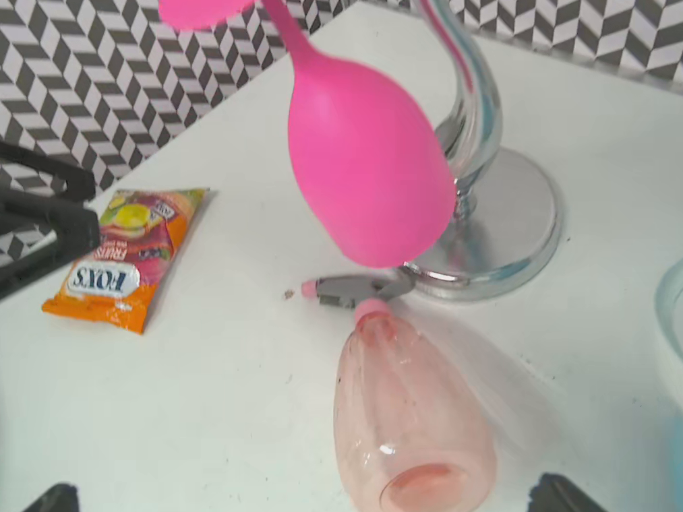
> From the camera, how far is the surface at (421, 439) in cm? Just the number.
24.2
> Answer this for the image: the surface at (325, 17) closer to the camera than the surface at (23, 85)? Yes or no?
no
> Could you estimate how far the surface at (679, 216) is from the camera in cm? Just the number.
38.3
> Kindly provide the distance between the surface at (23, 85) and the surface at (679, 216). (Unit: cm) Just the number.
63.6
> What's the depth of the surface at (358, 426) in this frame in cm? Just the number.
25.6
> What's the front-to-back distance from the surface at (633, 431) to the surface at (643, 195), relative to the camera in cm? Just the number.
9.5
